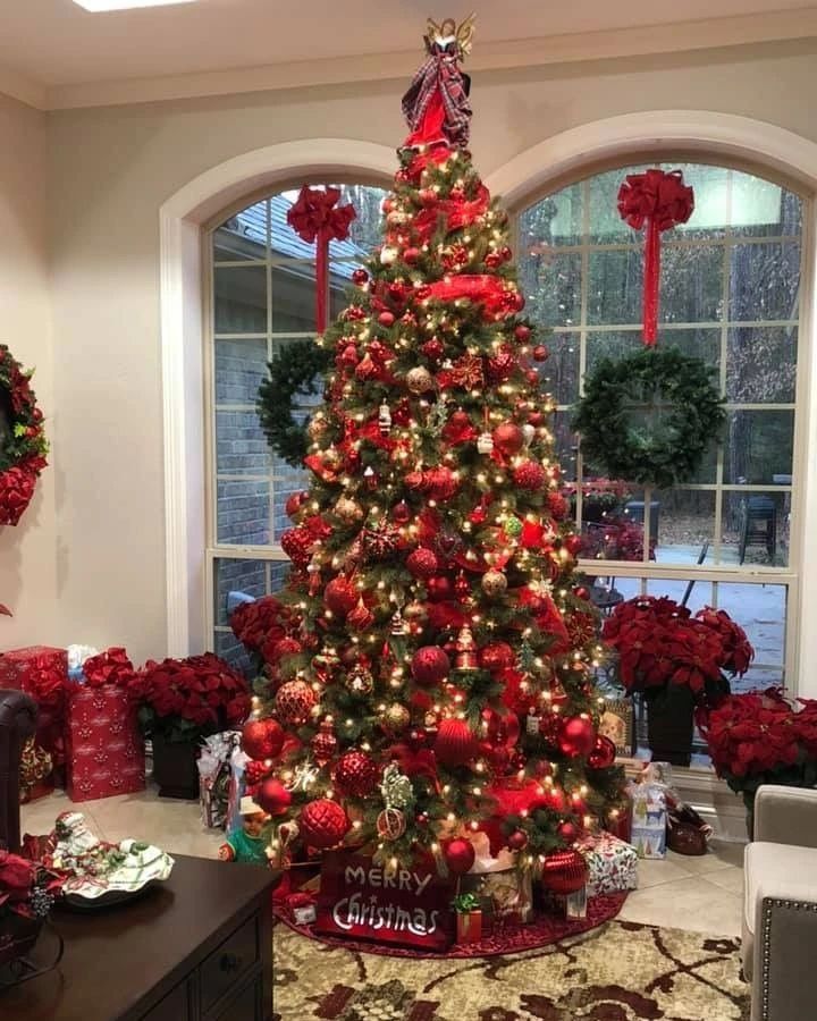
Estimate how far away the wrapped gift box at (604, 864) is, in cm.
319.7
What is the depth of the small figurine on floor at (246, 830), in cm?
319.9
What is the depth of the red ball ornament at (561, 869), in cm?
293.8
